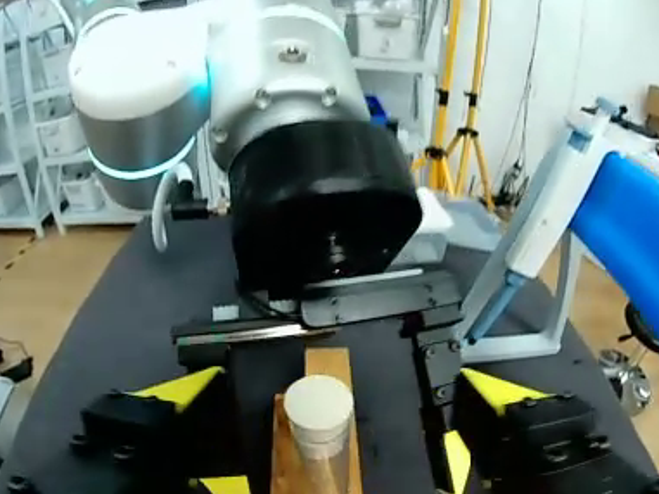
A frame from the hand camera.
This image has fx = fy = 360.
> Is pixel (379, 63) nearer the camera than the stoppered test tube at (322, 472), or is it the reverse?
Looks like the stoppered test tube at (322, 472).
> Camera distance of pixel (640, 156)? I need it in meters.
About 1.361 m.
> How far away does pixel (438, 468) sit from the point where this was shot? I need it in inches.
It's roughly 5.7 in from the lens.
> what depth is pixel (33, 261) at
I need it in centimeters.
Depth: 175.1 cm.
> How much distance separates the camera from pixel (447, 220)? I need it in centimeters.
Looks like 52.2 cm.
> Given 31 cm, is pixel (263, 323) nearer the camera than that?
yep
